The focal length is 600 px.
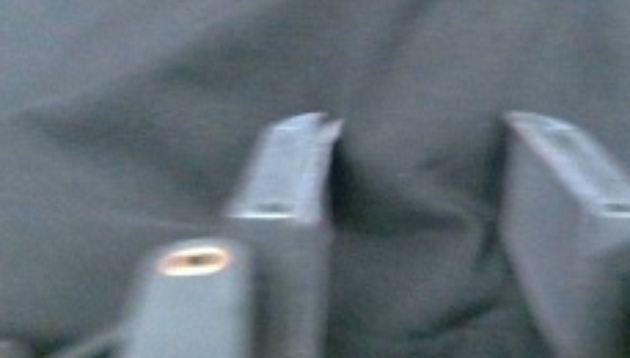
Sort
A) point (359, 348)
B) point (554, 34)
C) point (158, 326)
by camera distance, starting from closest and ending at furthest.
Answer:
point (158, 326) < point (359, 348) < point (554, 34)

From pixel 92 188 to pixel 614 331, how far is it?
3.30 inches

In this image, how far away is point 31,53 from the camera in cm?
13.2

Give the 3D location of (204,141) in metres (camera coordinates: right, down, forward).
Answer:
(-0.020, -0.007, 0.111)

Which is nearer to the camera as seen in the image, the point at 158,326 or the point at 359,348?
the point at 158,326

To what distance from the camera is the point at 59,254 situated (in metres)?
0.099

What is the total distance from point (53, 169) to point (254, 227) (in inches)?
1.96

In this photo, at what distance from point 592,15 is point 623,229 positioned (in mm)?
66

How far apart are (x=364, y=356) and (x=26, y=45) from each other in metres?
0.099

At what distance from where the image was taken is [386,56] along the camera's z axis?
116 millimetres

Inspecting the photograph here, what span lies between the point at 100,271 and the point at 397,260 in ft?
0.158

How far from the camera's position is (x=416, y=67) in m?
0.115

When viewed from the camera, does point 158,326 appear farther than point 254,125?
No

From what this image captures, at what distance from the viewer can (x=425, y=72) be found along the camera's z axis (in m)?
0.115

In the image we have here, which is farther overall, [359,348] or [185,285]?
[359,348]

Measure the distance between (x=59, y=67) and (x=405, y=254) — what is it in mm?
82

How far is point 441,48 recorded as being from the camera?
11.7 centimetres

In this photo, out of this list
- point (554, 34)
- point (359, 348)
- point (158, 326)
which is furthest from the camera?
point (554, 34)

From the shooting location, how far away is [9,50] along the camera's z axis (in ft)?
0.436

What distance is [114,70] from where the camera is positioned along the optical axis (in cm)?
12.2

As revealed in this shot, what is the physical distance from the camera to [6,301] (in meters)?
0.098

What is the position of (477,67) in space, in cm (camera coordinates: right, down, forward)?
(3.2, -2.2, 11.5)

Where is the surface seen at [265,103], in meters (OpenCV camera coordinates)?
(-0.009, -0.015, 0.115)
